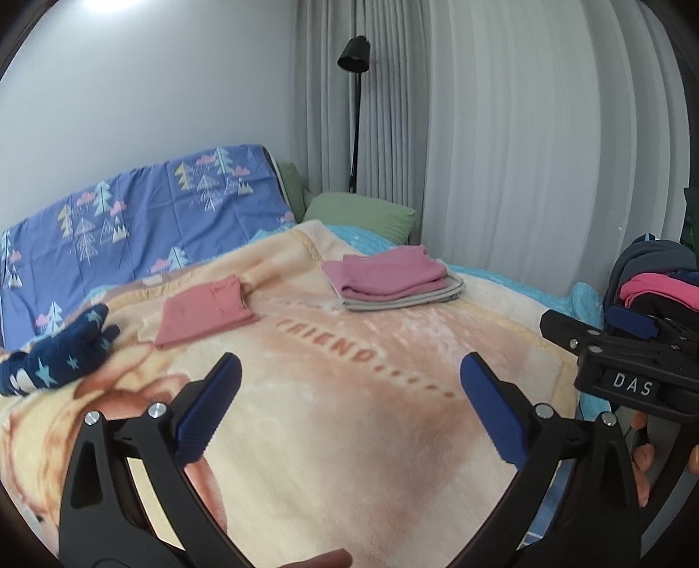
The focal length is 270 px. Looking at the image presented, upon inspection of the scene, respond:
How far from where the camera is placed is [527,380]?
277 millimetres

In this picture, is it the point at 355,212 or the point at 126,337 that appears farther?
the point at 355,212

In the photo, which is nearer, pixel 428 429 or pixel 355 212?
pixel 428 429

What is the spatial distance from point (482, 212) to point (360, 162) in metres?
0.608

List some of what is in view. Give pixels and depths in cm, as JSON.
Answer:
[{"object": "bed", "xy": [350, 415], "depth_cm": 25.3}]

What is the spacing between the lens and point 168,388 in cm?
26.7

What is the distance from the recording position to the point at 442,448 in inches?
8.47

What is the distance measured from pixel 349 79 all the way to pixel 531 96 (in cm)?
85.3

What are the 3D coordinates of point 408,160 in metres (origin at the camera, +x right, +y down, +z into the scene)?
(0.226, -0.466, 0.979)

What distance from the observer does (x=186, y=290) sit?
0.567 meters

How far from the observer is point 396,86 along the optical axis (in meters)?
0.872

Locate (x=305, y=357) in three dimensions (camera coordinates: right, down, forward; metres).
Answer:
(-0.060, 0.104, 0.333)

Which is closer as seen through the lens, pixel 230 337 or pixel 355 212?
pixel 230 337

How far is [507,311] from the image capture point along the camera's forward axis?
40.8 centimetres

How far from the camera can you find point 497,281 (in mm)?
604

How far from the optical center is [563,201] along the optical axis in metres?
0.623

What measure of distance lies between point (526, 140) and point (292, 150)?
1297 millimetres

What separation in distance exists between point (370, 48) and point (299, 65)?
62.6 centimetres
